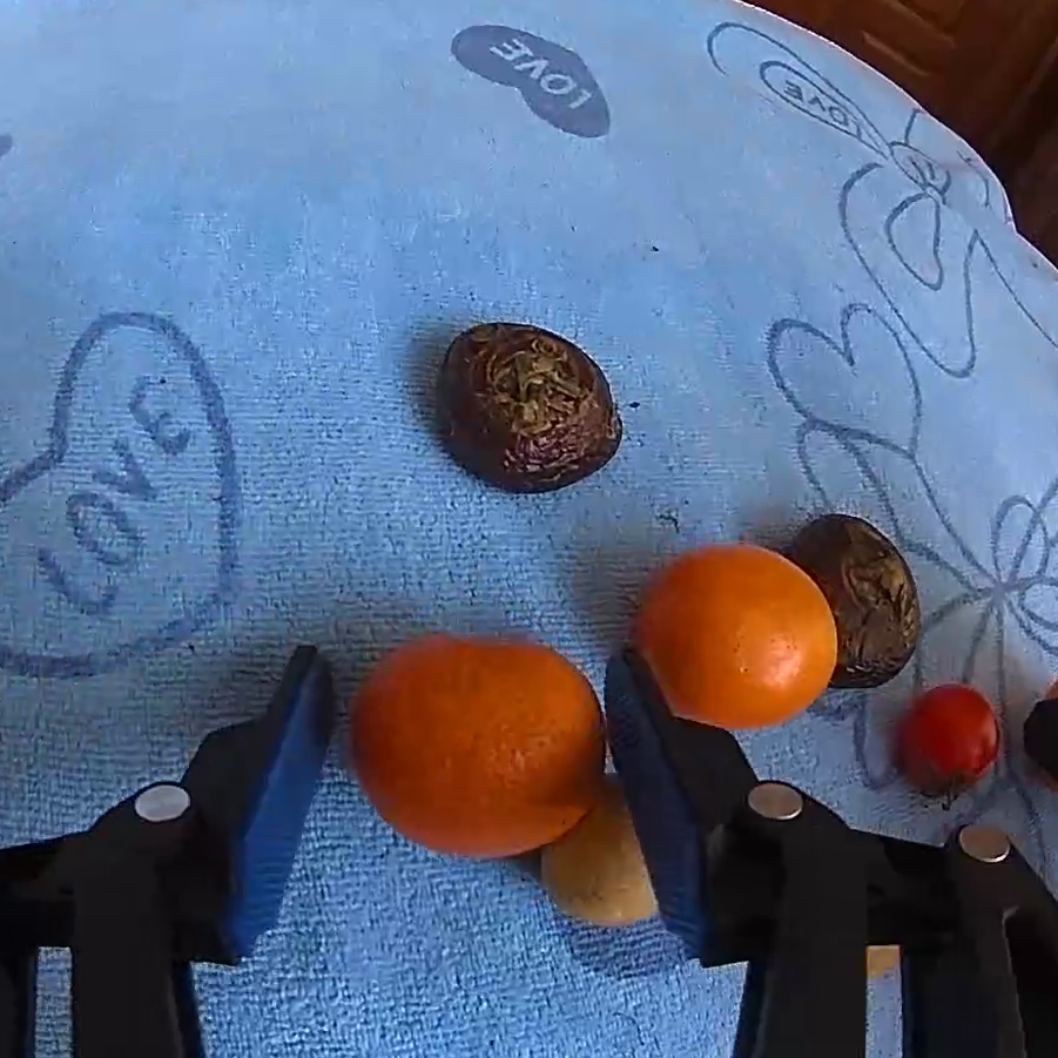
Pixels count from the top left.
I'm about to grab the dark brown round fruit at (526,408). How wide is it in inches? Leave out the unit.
1.5
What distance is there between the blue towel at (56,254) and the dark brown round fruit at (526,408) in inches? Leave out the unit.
4.8
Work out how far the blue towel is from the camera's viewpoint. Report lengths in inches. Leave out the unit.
6.1
